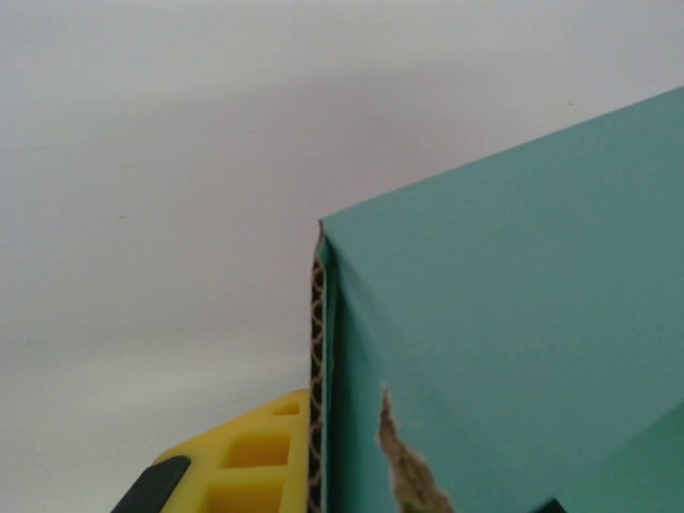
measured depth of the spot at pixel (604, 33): 14.5 in.
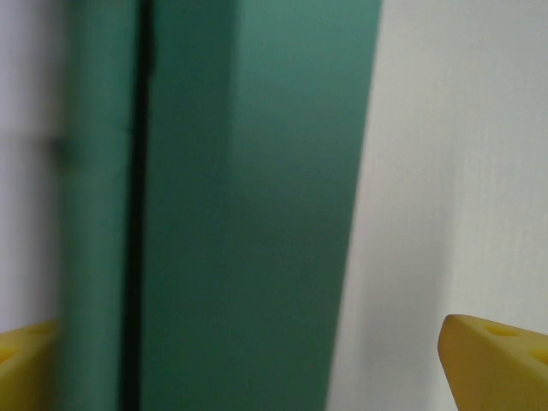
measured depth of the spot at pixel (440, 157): 6.9 in.
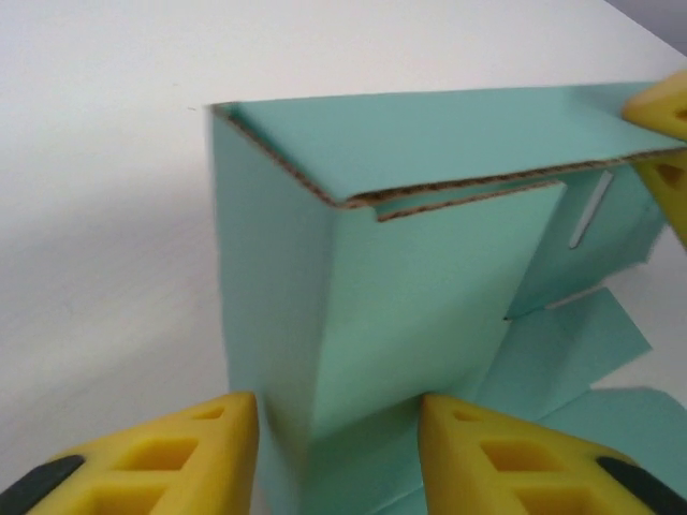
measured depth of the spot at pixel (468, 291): 3.0 in.
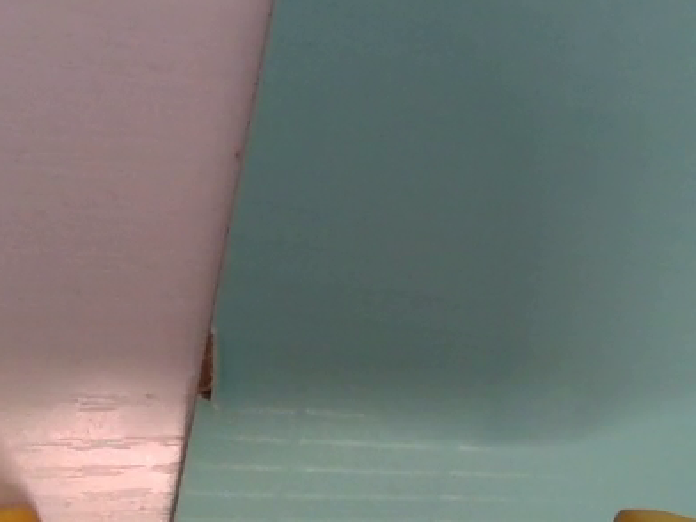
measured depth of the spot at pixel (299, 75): 3.1 in.
